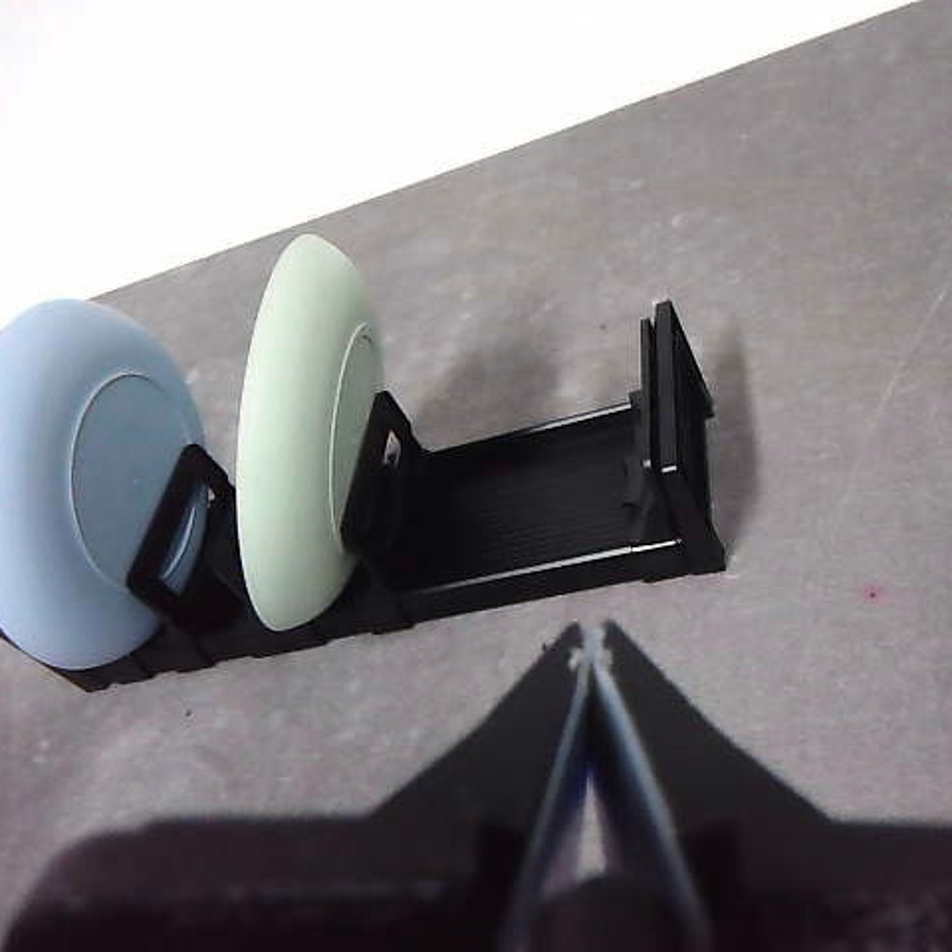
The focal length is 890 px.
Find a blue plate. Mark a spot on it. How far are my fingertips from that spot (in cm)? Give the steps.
Where the fingertips would meet: pixel (592, 645), depth: about 13.4 cm
Blue plate: pixel (76, 415), depth: about 44.6 cm
Forward = object depth - fingertip depth = 44.6 - 13.4 = 31.2 cm
Right of the fingertips: about -25.6 cm
Down from the fingertips: about -5.4 cm
Total distance = sqrt(forward^2 + right^2 + down^2) = sqrt(31.2^2 + (-25.6)^2 + (-5.4)^2) = 40.7 cm
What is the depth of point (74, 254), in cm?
91.0
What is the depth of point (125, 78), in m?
0.778
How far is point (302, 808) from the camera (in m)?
0.434
